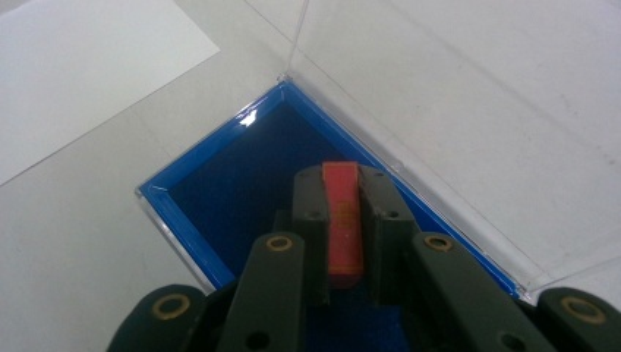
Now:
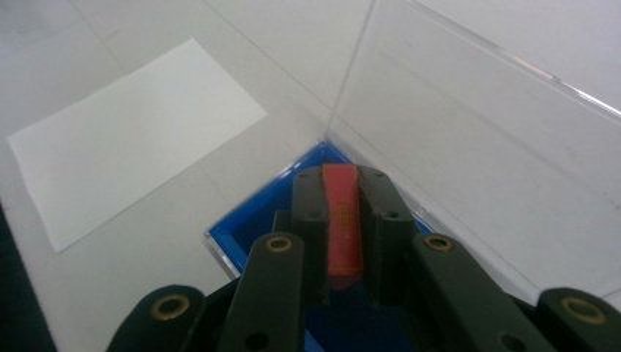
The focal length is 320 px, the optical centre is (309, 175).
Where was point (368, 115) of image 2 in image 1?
[340, 53]
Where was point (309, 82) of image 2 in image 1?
[271, 13]
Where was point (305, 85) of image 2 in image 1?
[266, 16]
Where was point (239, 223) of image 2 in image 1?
[177, 178]
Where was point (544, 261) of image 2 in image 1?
[530, 222]
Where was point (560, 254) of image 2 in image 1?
[548, 213]
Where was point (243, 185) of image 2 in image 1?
[188, 134]
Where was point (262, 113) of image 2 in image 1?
[214, 49]
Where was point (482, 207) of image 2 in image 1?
[466, 161]
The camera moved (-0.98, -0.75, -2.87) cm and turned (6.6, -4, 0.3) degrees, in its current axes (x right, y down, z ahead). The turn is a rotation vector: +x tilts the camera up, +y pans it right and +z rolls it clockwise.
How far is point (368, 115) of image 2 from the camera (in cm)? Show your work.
Match in image 1: (340, 53)
Lens distortion: small
Corrected for the turn = (340, 53) rotated by (-6.6, 4, -0.3) degrees = (361, 93)
Parallax in y = 93 - 115 = -22 px
Pixels from centre = 93 - 175 = -82 px
Depth = (focal length * move down - pixels from centre * move ahead) / parallax = (320 * (-0.75) - (-82) * (-2.87)) / (-22) = (-240 - 235.34) / (-22) = -475.34 / (-22) = 21.6 cm
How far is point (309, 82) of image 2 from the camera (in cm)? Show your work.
Match in image 1: (271, 13)
Lens distortion: small
Corrected for the turn = (271, 13) rotated by (-6.6, 4, -0.3) degrees = (294, 58)
Parallax in y = 58 - 82 = -24 px
Pixels from centre = 58 - 175 = -117 px
Depth = (focal length * move down - pixels from centre * move ahead) / parallax = (320 * (-0.75) - (-117) * (-2.87)) / (-24) = (-240 - 335.79) / (-24) = -575.79 / (-24) = 24.0 cm
